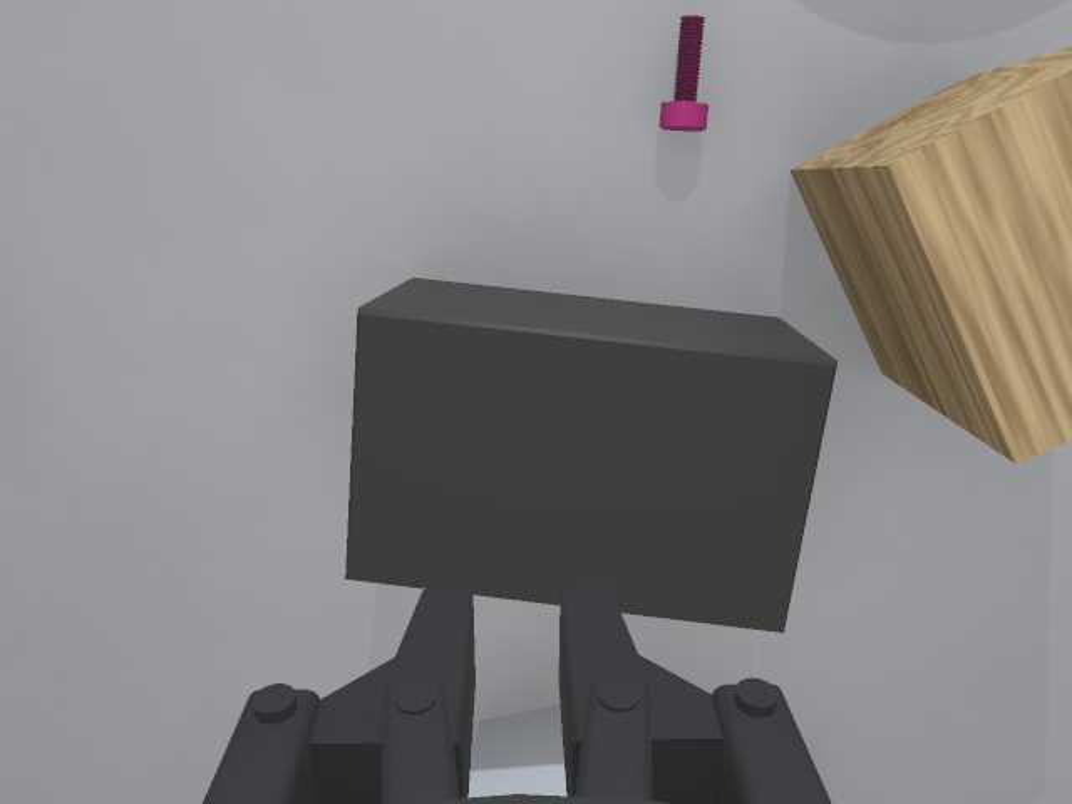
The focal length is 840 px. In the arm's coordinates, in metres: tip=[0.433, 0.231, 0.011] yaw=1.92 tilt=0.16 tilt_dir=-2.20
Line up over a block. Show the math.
Block: pixel (583, 449)
Going straight down, the gripper lands at: (542, 483)
Error right in the image ≈ 0.009 m
Error up in the image ≈ 0.007 m
Image right, in the arm's axes = (cos(yaw), sin(yaw)) = (cos(1.92), sin(1.92)) = (-0.342, 0.940)
Image up, in the arm's axes = (-sin(yaw), cos(yaw)) = (-0.940, -0.342)
Move = error right × image right + error up × image up = 0.009 × (-0.342, 0.940) + 0.007 × (-0.940, -0.342) = (-0.010, 0.006) m
Goal = tip + move = (0.433, 0.231) + (-0.010, 0.006) = (0.423, 0.237) m
Length of the move = √((-0.010)² + 0.006²) = 0.012 m
Lined up already (within 0.02 m)? 0.012 < 0.02, so yes
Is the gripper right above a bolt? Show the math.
Bolt: pixel (687, 81)
Going straight down, the gripper lands at: (542, 483)
Error right in the image ≈ 0.032 m
Error up in the image ≈ 0.084 m
Image right, in the arm's axes = (cos(yaw), sin(yaw)) = (cos(1.92), sin(1.92)) = (-0.342, 0.940)
Image up, in the arm's axes = (-sin(yaw), cos(yaw)) = (-0.940, -0.342)
Move = error right × image right + error up × image up = 0.032 × (-0.342, 0.940) + 0.084 × (-0.940, -0.342) = (-0.090, 0.001) m
Goal = tip + move = (0.433, 0.231) + (-0.090, 0.001) = (0.343, 0.232) m
Length of the move = √((-0.090)² + 0.001²) = 0.090 m
Lined up (within 0.02 m)? 0.090 ≥ 0.02, so no
